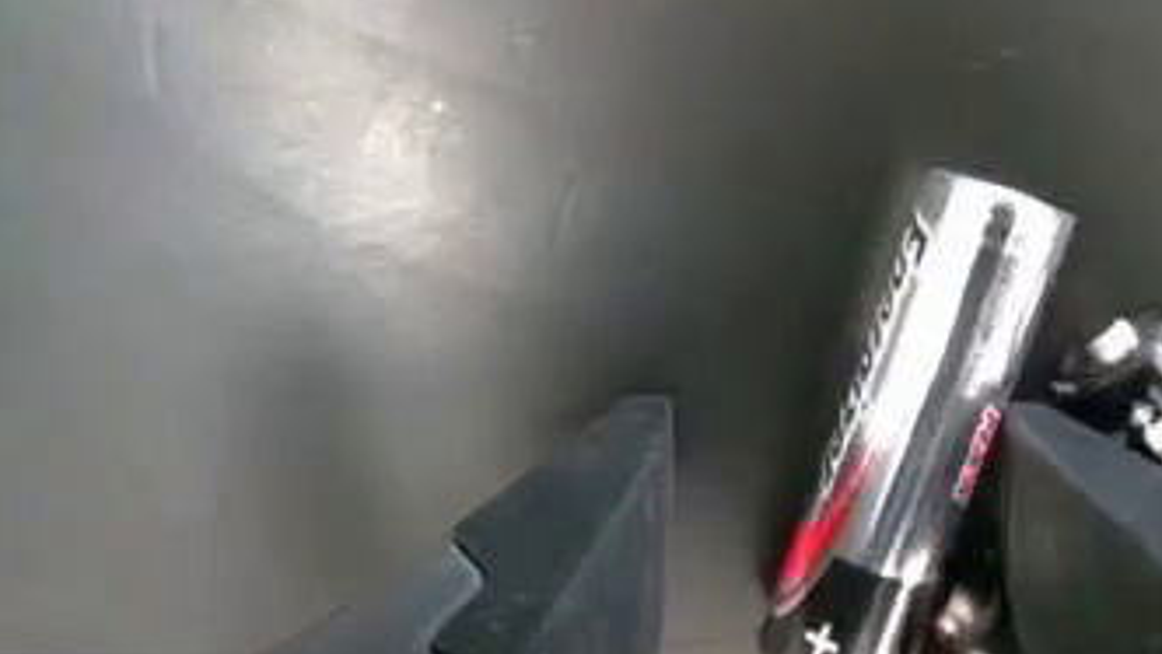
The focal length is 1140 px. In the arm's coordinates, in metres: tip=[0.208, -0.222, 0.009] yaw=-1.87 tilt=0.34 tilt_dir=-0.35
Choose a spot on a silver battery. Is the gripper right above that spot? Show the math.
Silver battery: pixel (915, 428)
Spot straight below the gripper: (835, 464)
Gap right in the image ≈ 0.007 m
Gap up in the image ≈ 0.004 m
Image right, in the arm's axes = (cos(yaw), sin(yaw)) = (cos(-1.87), sin(-1.87)) = (-0.295, -0.956)
Image up, in the arm's axes = (-sin(yaw), cos(yaw)) = (0.956, -0.295)
Move = gap right × image right + gap up × image up = 0.007 × (-0.295, -0.956) + 0.004 × (0.956, -0.295) = (0.002, -0.008) m
New position = tip + move = (0.208, -0.222) + (0.002, -0.008) = (0.210, -0.230) m
Length of the move = √(0.002² + (-0.008)²) = 0.008 m
Lined up (within 0.02 m)? 0.008 < 0.02, so yes
